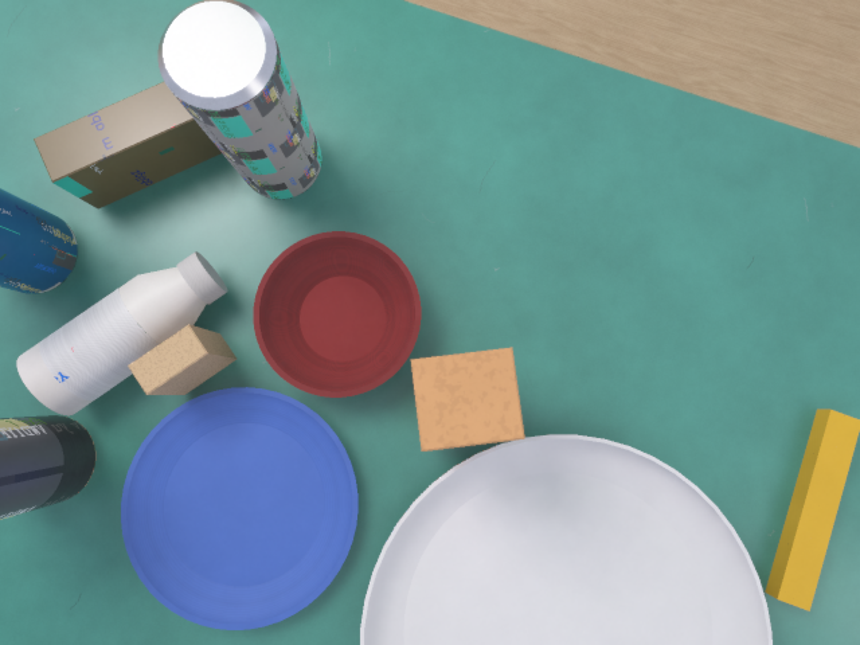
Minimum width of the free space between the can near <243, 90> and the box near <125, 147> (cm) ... 1.2
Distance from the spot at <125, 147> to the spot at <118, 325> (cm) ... 10.2
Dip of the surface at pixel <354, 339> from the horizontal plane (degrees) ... 0
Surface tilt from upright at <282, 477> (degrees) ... 90
